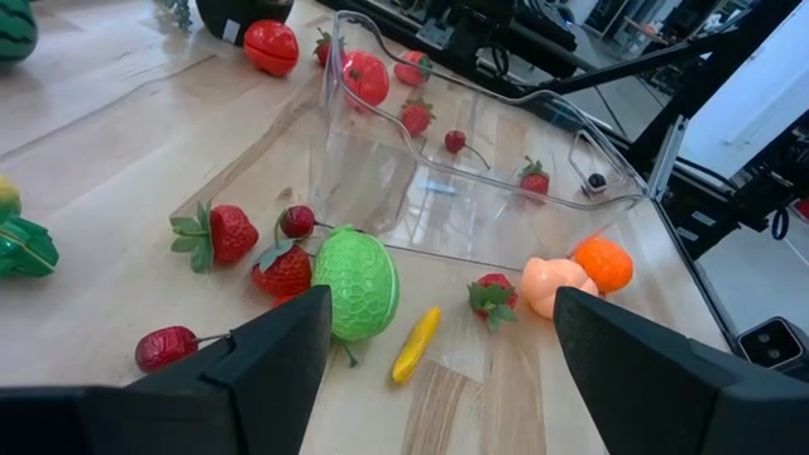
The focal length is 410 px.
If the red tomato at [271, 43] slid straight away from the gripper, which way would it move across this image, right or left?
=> left
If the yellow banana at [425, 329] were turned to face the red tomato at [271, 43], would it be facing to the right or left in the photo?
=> left
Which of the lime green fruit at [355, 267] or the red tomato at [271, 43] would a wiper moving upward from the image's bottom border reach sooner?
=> the lime green fruit
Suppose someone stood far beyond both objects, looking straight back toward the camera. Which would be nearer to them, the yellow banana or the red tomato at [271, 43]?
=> the red tomato
